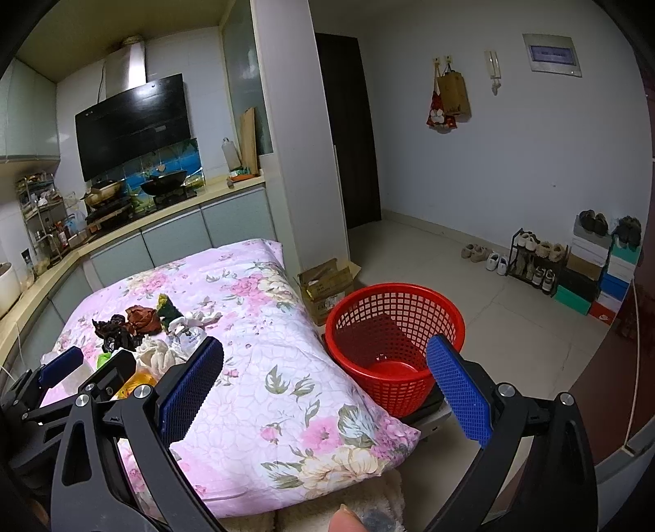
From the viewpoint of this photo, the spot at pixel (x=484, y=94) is 117.9 cm away.
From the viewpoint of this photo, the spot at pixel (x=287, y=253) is 146.3 cm away.
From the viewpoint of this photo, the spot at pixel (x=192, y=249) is 125.4 cm away.
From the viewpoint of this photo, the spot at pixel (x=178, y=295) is 48.5 cm away.
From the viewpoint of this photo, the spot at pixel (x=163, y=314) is 36.0 cm away.
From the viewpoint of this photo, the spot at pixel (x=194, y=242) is 124.9 cm away.
